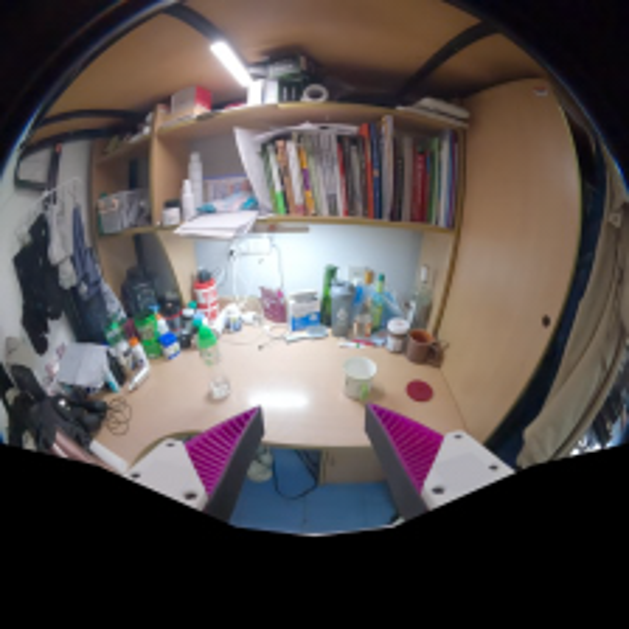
Is the spot at column 119, row 391 farther from the camera than the spot at column 262, row 473, or is it the other way around? -> spot at column 262, row 473
Which is further into the scene, the spot at column 346, row 240 or the spot at column 158, row 310? -> spot at column 346, row 240
please estimate depth for the spot at column 310, row 447
Measure in centimeters. Digits only. -> 54.8
